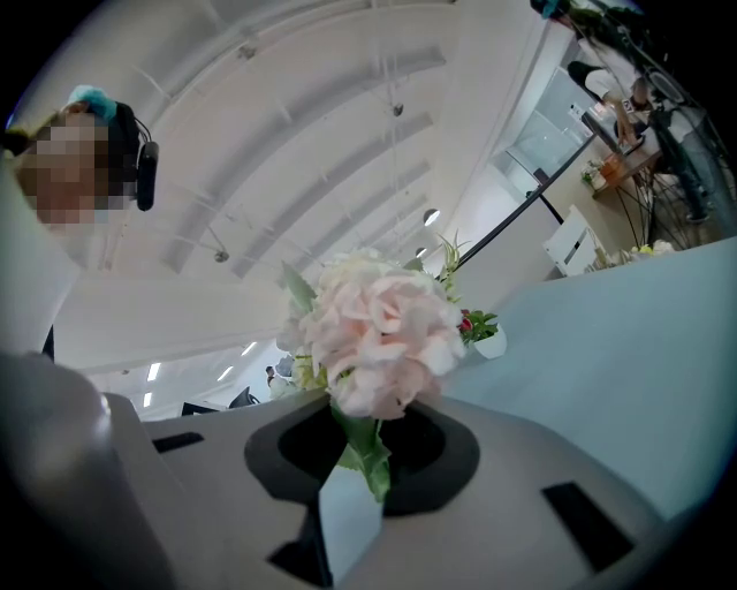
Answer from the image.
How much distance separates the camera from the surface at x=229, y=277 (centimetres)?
325.7 cm

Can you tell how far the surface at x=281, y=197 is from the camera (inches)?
106.5 in

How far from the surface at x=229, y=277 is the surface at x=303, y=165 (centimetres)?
277.5 cm

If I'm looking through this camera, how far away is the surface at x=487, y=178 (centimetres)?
319.9 cm

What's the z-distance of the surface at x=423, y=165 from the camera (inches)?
157.6 in

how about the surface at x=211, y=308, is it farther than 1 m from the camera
yes

